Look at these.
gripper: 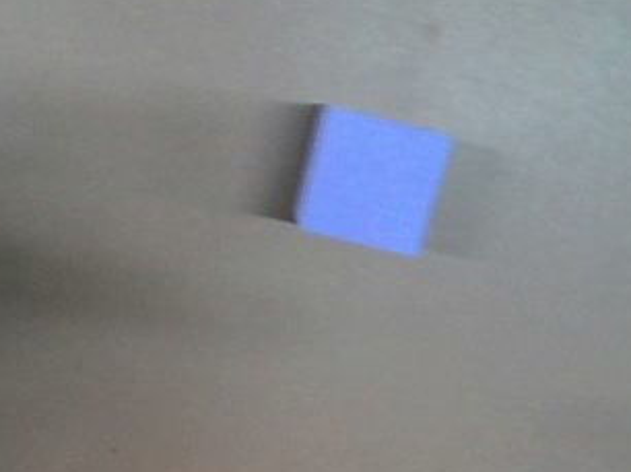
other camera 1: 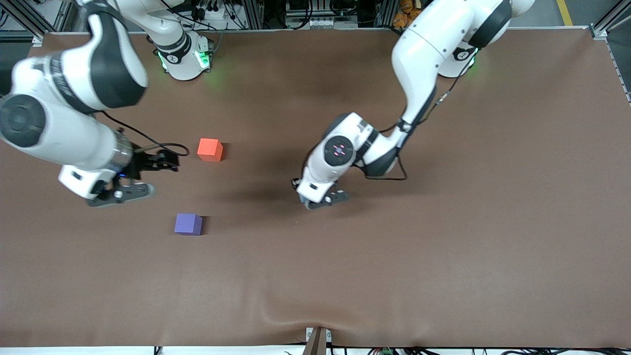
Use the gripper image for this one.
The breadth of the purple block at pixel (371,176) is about 2.6 inches.
